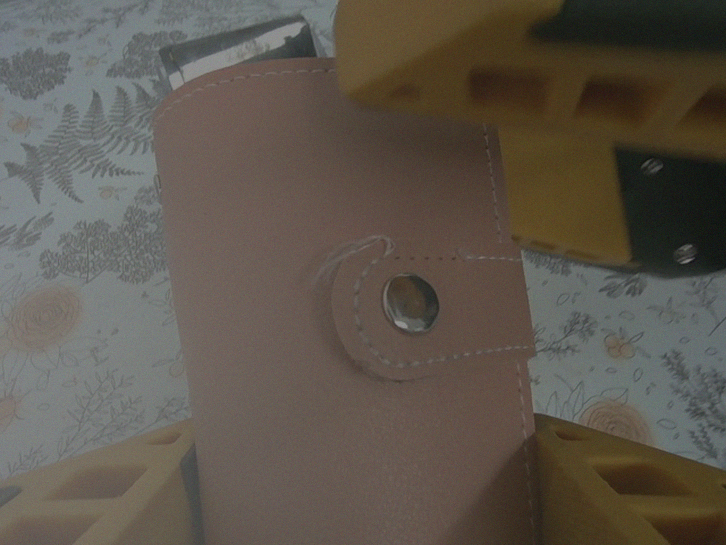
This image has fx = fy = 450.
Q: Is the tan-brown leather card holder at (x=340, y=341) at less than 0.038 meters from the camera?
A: no
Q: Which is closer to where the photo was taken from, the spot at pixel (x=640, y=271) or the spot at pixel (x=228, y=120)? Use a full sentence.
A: Looking at the spot at pixel (x=640, y=271) and the spot at pixel (x=228, y=120), the camera sits closer to the spot at pixel (x=228, y=120).
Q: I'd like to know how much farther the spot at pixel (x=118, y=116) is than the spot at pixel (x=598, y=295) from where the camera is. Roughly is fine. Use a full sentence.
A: The spot at pixel (x=118, y=116) sits deeper in the scene than the spot at pixel (x=598, y=295), by 0.06 meters.
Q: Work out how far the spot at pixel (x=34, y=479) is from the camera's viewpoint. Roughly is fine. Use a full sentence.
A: In camera coordinates, the spot at pixel (x=34, y=479) has a depth of 0.07 meters.
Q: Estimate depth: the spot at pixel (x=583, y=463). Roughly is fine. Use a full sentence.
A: In this image, the depth of the spot at pixel (x=583, y=463) is roughly 0.07 meters.
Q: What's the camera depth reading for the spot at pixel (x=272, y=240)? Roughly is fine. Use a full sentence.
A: The z-distance from the camera to the spot at pixel (x=272, y=240) is 0.07 meters.
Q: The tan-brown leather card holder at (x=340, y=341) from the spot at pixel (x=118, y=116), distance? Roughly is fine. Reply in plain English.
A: Straight-line distance, the tan-brown leather card holder at (x=340, y=341) to the spot at pixel (x=118, y=116): 0.35 meters.
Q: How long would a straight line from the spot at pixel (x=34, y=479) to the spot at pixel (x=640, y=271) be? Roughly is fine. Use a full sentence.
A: The spot at pixel (x=640, y=271) lies at a distance from the spot at pixel (x=34, y=479) of about 0.15 meters.
